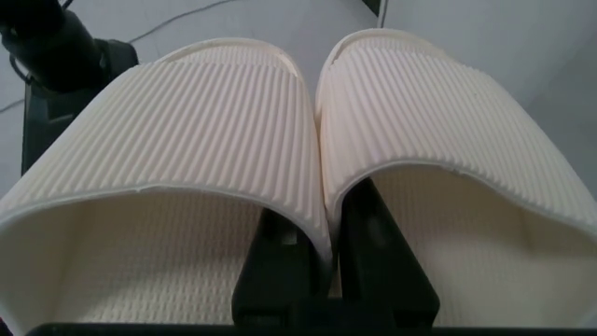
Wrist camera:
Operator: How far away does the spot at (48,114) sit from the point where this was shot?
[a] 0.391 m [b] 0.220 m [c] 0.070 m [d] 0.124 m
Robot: [a]
